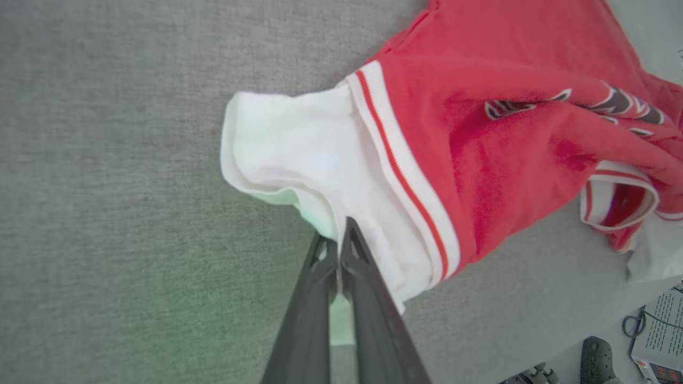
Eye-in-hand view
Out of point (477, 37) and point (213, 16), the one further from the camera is point (477, 37).
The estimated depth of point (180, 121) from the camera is 100 mm.
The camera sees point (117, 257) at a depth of 94 mm.
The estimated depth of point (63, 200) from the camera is 87 mm.
